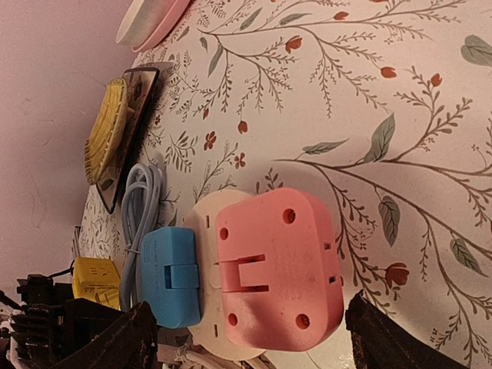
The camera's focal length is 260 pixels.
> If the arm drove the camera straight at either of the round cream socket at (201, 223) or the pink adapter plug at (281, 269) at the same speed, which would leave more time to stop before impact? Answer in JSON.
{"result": "the round cream socket"}
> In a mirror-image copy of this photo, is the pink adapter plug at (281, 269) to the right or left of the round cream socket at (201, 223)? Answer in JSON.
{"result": "left"}
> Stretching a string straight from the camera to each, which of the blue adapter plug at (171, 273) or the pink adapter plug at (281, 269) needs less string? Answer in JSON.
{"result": "the pink adapter plug"}
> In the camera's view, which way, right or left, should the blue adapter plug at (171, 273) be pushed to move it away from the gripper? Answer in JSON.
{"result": "left"}
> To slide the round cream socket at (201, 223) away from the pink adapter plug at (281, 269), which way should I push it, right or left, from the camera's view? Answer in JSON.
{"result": "left"}
